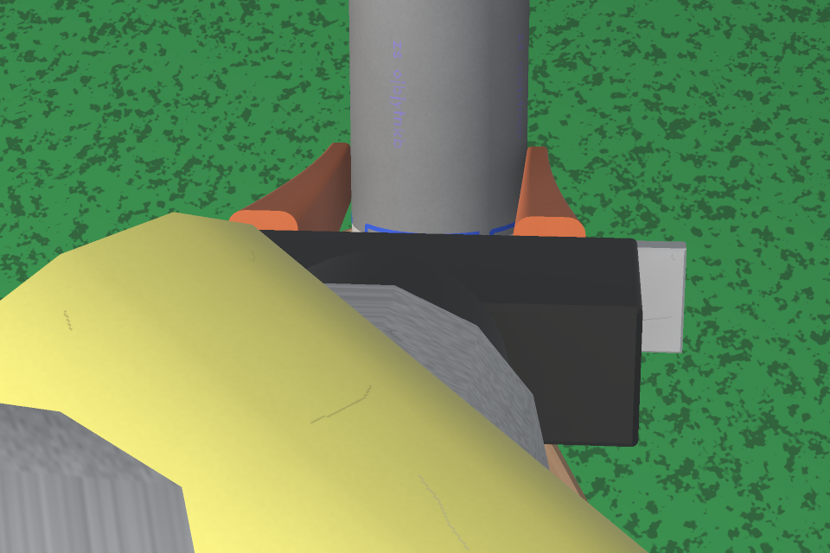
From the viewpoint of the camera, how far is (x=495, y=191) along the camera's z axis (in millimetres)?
491

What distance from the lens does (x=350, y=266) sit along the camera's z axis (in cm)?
34.8

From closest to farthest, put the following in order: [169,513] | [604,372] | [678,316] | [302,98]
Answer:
[169,513] < [604,372] < [678,316] < [302,98]

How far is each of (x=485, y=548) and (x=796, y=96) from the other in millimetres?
1586

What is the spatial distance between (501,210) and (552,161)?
123.9 centimetres

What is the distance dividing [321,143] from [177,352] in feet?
4.976

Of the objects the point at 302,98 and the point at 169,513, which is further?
the point at 302,98

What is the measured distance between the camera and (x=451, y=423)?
0.244 meters

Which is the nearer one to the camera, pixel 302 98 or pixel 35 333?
pixel 35 333

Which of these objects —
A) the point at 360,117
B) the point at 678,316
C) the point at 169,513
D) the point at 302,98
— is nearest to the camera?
the point at 169,513

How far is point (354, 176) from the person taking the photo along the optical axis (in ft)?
1.644

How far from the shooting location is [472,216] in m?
0.489

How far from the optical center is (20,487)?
21.3cm

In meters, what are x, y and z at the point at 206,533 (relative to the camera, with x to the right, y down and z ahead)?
(-0.024, 0.029, 0.221)

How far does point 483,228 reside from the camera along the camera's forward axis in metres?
0.491

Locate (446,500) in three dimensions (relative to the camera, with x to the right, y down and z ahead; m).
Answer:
(0.004, 0.027, 0.228)

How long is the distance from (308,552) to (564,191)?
1498mm

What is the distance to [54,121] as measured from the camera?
5.803ft

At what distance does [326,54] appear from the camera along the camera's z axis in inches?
71.05

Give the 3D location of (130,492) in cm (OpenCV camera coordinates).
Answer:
(-3.2, 2.5, 22.0)

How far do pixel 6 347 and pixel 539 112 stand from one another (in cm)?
153.9

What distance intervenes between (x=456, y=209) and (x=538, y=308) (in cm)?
13.0
